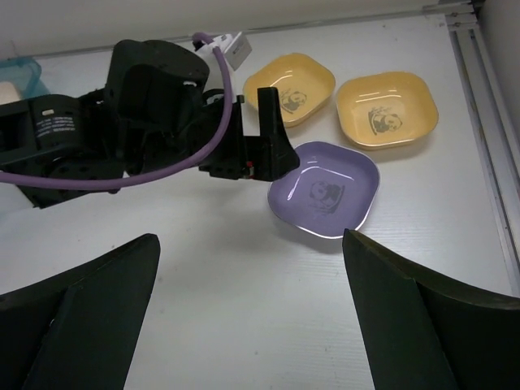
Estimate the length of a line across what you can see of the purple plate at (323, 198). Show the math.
Real span ≈ 13.8 cm
Edges: (306, 231), (341, 147)
Span in the image = √((341 - 306)² + (231 - 147)²) = 91 px
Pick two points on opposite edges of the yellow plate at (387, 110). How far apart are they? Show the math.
Real span ≈ 14.2 cm
Edges: (340, 119), (432, 101)
Span in the image = √((432 - 340)² + (119 - 101)²) = 94 px
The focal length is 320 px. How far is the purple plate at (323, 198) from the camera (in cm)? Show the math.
Distance from the camera = focal length · real span / span in the image = 320 · 13.8 / 91 = 48.5 cm
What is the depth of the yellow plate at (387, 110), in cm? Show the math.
Distance from the camera = focal length · real span / span in the image = 320 · 14.2 / 94 = 48.3 cm
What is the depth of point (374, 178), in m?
0.45
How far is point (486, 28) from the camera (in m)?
0.60
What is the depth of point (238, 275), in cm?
45.6
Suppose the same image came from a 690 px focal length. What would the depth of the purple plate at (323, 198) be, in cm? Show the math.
Distance from the camera = focal length · real span / span in the image = 690 · 13.8 / 91 = 104.6 cm
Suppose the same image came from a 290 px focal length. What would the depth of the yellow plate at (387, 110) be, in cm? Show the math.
Distance from the camera = focal length · real span / span in the image = 290 · 14.2 / 94 = 43.8 cm
